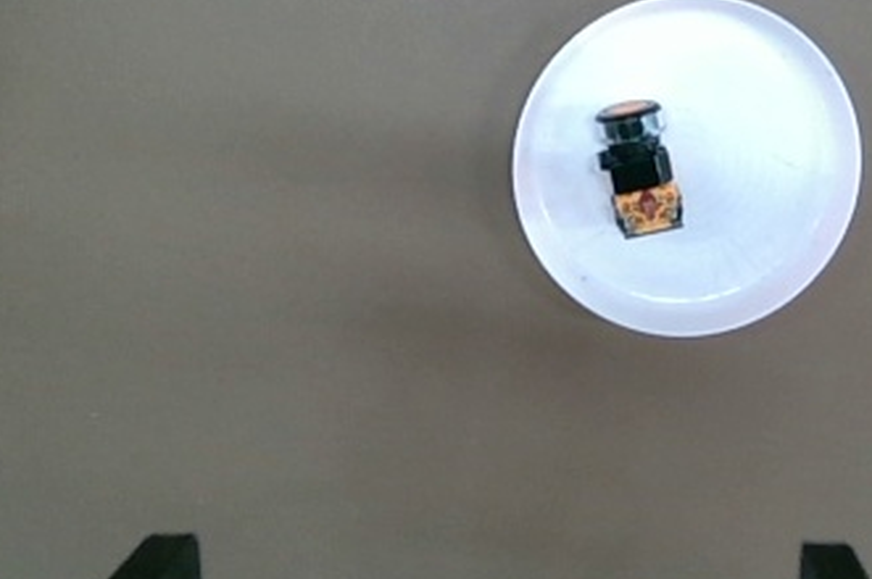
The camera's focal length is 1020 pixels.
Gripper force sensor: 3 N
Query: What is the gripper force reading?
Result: The gripper force reading is 3 N.
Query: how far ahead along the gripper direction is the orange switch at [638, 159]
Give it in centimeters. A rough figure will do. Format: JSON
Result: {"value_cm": 37}
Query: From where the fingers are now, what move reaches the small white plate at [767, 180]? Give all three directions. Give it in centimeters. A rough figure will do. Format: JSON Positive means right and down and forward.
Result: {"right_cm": 12, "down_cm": -2, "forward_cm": 40}
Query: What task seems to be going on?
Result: Possibly picking or placing a small part
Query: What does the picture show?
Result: A small black and orange object that looks like a push-button switch lies on a round white plate on a plain brownish-grey surface, with two dark gripper tips at the bottom edge.
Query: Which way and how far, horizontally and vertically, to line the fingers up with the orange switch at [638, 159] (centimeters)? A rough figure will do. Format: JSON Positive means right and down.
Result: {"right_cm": 5, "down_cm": -4}
